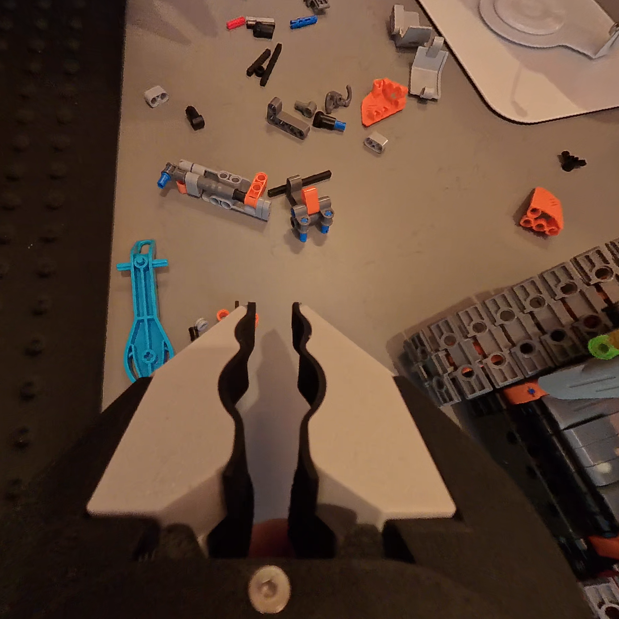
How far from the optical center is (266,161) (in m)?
0.26

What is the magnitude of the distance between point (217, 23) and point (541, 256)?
310 millimetres

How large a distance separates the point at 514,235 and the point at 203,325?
0.22 m

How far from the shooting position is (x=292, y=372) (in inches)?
7.84

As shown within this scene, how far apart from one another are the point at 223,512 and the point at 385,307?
0.573 ft

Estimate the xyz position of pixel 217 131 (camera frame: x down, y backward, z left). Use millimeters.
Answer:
(-126, -265, 68)

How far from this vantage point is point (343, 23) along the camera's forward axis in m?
0.34

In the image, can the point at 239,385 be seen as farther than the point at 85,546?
Yes

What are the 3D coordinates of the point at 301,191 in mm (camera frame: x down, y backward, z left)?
(-70, -226, 7)

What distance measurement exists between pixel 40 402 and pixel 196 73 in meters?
0.26

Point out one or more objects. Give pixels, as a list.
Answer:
- small orange connector (223,314)

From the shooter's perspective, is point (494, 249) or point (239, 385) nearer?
point (239, 385)

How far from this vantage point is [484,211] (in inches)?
10.65

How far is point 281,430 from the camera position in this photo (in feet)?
0.61

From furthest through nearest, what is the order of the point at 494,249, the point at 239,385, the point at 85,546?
the point at 494,249
the point at 239,385
the point at 85,546

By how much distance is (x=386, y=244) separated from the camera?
0.25 m

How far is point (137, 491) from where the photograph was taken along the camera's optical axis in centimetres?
6.0

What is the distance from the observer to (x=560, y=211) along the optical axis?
267mm
